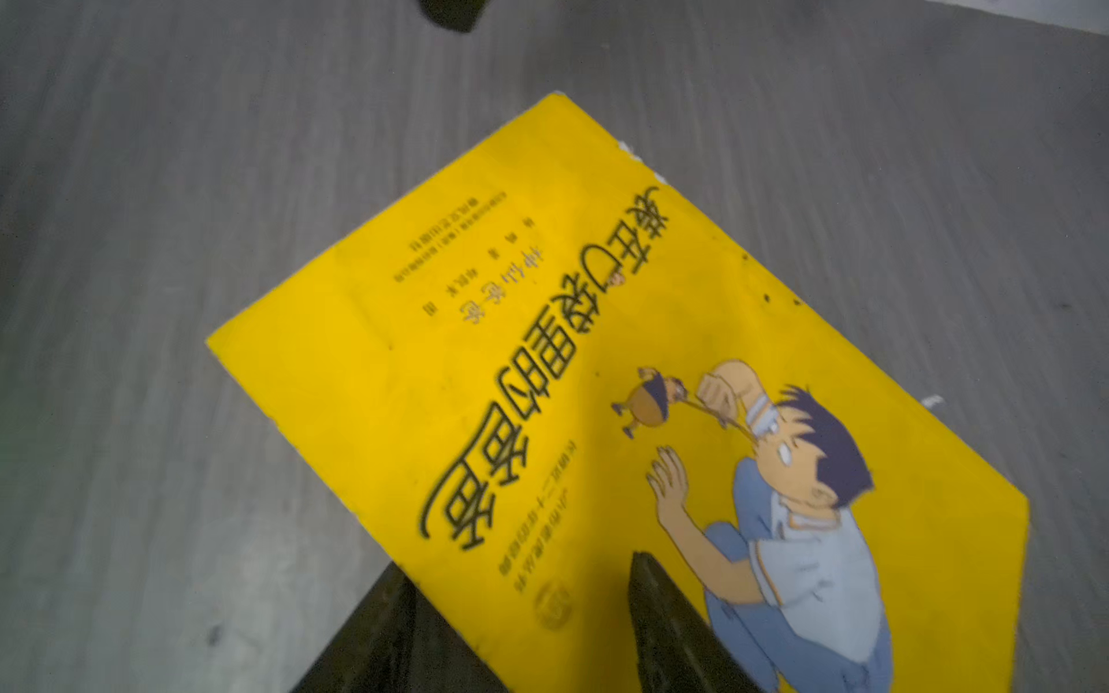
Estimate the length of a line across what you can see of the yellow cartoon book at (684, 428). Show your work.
Actual size ~ 15.8 cm
Edge pixels: (480, 656), (802, 298)
Size in the image = sqrt((802 - 480)**2 + (656 - 298)**2) = 482 px
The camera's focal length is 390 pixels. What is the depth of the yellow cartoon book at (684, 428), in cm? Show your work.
Depth = focal length * actual size / size in the image = 390 * 15.8 / 482 = 12.8 cm
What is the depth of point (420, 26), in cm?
16.6
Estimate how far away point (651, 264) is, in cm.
14.1
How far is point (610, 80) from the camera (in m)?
0.18
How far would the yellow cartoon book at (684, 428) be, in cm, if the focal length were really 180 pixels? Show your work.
Depth = focal length * actual size / size in the image = 180 * 15.8 / 482 = 5.9 cm
